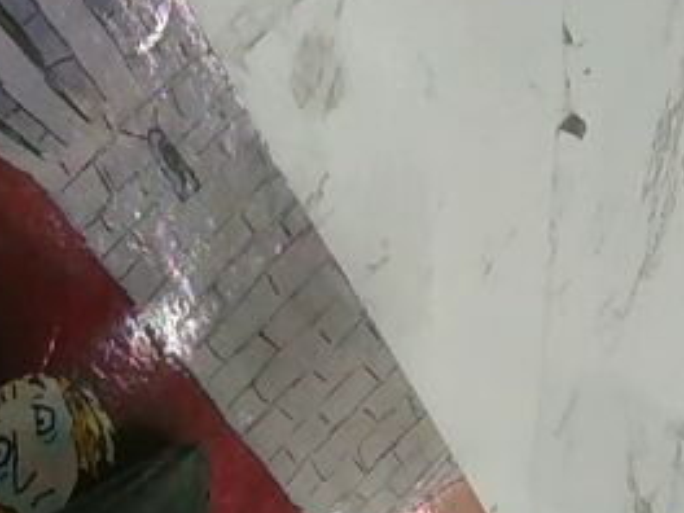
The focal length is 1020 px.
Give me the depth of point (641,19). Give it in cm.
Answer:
About 25 cm.
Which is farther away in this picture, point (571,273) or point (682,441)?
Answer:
It's point (682,441).
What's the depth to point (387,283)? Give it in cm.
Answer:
I'd say 19 cm.
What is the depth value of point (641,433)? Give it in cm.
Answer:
About 30 cm.
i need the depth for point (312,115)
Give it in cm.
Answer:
It's 17 cm away.
